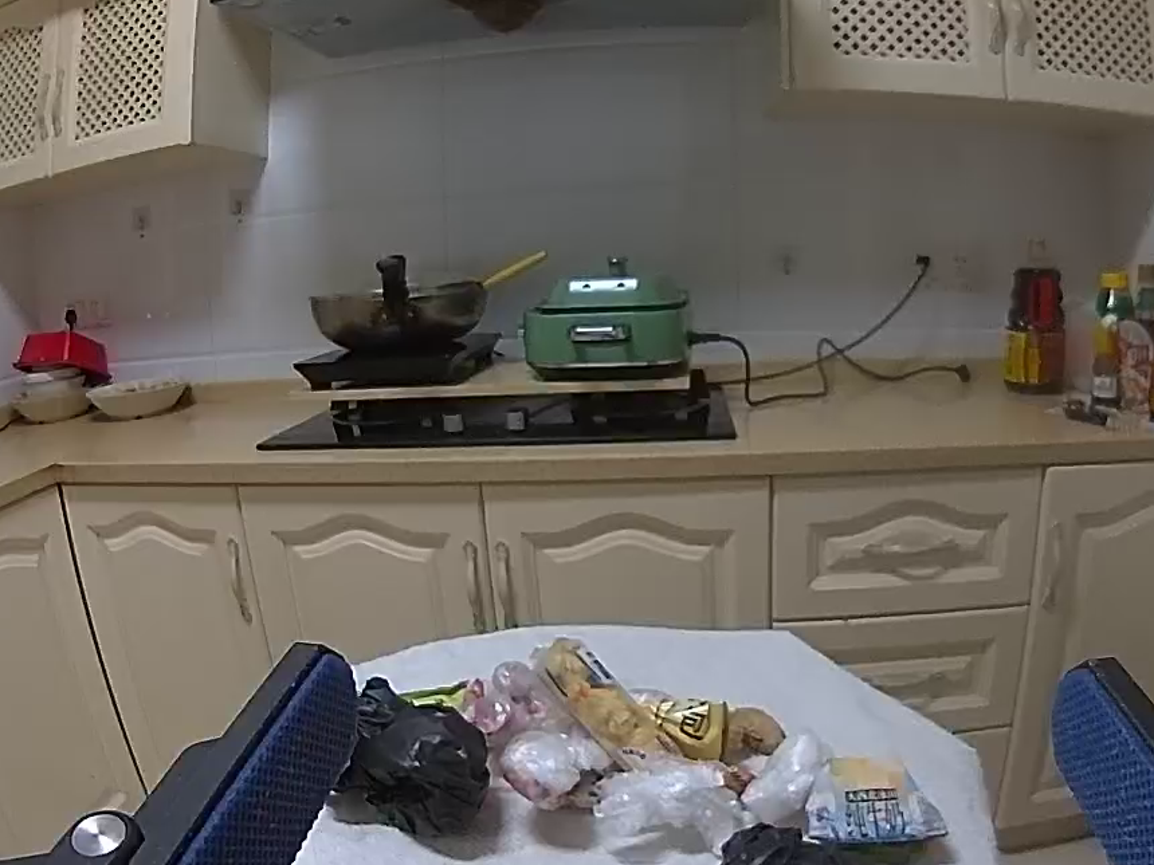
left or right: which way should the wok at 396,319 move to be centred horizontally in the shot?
right

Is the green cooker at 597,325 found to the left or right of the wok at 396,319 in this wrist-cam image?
right

